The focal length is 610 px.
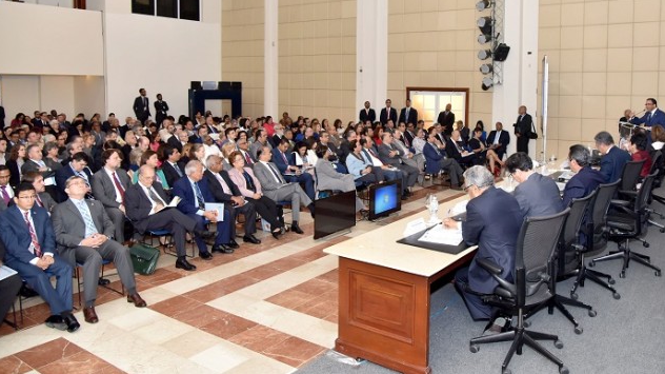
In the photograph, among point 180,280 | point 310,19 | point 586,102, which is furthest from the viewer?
point 310,19

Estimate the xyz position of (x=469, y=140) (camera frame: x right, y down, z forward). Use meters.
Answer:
(3.12, -1.05, 13.96)

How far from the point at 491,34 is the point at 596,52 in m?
2.43

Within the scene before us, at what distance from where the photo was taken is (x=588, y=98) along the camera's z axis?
48.0 feet

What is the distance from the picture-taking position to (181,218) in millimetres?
6915

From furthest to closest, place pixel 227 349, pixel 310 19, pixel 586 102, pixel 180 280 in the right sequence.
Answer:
pixel 310 19 > pixel 586 102 > pixel 180 280 > pixel 227 349

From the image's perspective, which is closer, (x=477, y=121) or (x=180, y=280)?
(x=180, y=280)

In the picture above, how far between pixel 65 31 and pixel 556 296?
1541 centimetres

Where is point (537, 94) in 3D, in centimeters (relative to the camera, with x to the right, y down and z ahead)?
(503, -228, 1511)

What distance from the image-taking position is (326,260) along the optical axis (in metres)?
7.37

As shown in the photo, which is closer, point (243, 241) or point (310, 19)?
point (243, 241)

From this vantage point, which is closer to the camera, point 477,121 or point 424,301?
point 424,301

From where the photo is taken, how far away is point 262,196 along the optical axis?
8452mm

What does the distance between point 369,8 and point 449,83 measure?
3.21 metres

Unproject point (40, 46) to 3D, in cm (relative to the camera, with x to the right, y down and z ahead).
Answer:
(-770, -369, 1617)

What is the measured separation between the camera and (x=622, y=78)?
14.1m

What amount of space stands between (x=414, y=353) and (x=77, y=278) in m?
3.53

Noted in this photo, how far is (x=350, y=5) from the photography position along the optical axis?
17622 mm

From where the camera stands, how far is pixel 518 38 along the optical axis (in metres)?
15.1

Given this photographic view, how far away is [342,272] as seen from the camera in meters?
4.65

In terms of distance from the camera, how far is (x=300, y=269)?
23.1 feet

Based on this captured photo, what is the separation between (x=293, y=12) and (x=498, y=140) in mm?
8053

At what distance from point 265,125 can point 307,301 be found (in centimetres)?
1010
